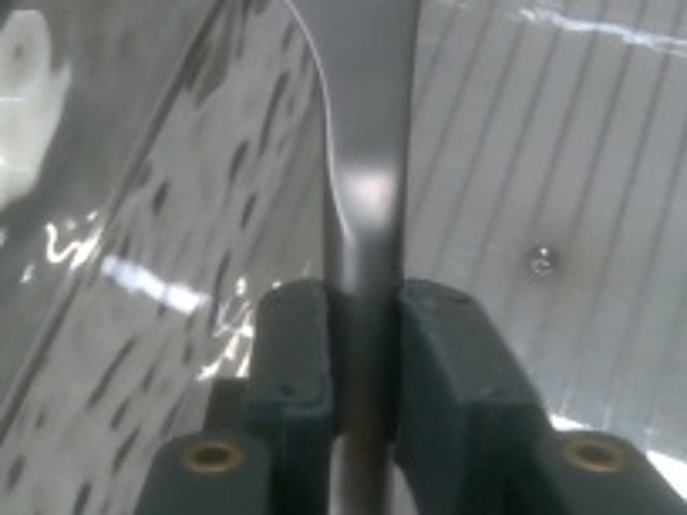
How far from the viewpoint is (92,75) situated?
0.176m

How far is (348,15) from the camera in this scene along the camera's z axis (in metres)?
0.091

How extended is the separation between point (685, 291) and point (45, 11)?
0.165 meters

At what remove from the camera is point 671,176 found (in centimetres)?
20.1

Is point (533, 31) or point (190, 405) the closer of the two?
point (190, 405)

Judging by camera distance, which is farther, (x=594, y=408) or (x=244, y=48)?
(x=244, y=48)

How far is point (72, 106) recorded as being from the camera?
17.2 cm

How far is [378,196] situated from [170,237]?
0.419ft

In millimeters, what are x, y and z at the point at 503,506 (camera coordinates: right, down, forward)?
(15, 24, 70)

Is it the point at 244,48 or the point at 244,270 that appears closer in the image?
the point at 244,270

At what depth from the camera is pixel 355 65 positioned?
91 mm

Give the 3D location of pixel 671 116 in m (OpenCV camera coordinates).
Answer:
(0.089, -0.038, 0.208)

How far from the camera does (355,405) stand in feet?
0.280

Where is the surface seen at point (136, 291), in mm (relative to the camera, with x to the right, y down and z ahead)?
(-58, 9, 202)

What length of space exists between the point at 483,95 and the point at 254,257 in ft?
0.261

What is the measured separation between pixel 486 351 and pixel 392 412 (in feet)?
0.052

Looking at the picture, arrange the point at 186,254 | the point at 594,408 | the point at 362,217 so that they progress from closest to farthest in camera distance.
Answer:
the point at 362,217, the point at 594,408, the point at 186,254

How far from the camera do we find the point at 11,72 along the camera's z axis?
0.489ft

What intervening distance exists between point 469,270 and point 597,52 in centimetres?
7.6

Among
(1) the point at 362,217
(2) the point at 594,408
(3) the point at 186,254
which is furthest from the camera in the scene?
(3) the point at 186,254

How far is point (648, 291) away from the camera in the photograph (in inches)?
7.51

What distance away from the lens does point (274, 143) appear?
0.213 meters
